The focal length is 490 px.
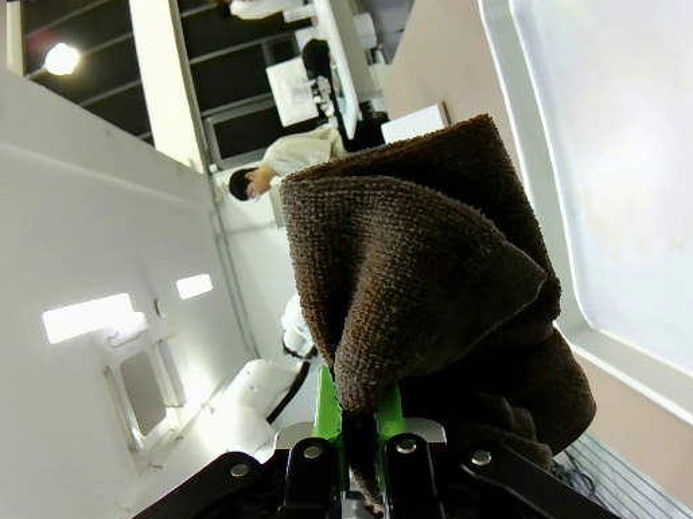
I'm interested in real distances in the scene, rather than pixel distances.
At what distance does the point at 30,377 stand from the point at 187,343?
2.272 m

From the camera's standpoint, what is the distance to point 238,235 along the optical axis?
259.36 inches

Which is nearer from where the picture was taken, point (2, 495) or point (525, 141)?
point (525, 141)

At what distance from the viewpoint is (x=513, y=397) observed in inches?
5.70

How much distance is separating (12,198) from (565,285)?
270.5cm

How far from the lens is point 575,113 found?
1.178 feet

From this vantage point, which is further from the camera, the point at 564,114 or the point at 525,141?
the point at 525,141

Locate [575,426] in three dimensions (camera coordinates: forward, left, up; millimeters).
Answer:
(150, -79, -58)

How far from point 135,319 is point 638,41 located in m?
3.628

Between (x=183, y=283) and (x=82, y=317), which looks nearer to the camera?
(x=82, y=317)

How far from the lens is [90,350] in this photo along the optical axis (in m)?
2.660

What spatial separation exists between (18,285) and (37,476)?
961mm

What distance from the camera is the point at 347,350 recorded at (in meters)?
0.119

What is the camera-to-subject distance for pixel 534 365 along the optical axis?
14.7cm

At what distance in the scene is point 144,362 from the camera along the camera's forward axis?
331.2 cm

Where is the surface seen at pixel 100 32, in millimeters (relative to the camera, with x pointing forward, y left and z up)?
(6111, 3660, 3354)

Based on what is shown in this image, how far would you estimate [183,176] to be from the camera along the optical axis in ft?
18.291
